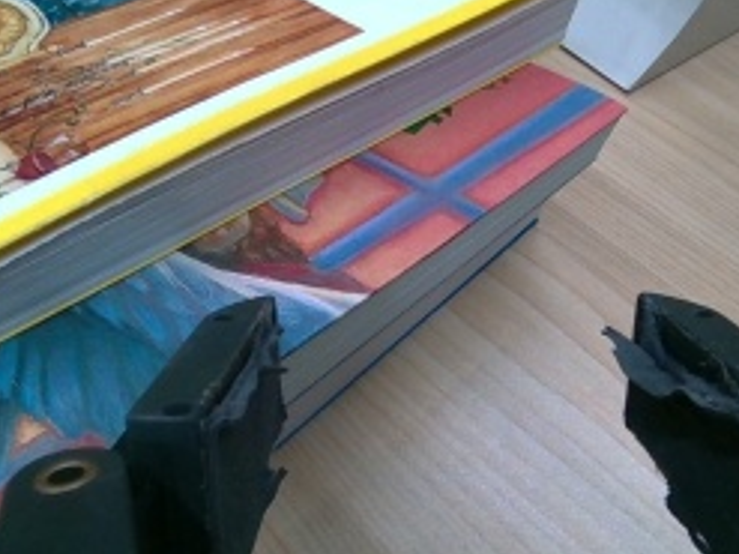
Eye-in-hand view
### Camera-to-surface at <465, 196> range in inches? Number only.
5.5

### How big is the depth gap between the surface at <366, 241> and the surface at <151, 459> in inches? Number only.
2.5

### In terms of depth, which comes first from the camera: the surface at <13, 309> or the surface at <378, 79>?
surface at <13, 309>

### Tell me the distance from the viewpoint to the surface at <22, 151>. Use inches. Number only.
4.5

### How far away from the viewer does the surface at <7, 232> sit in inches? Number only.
4.0

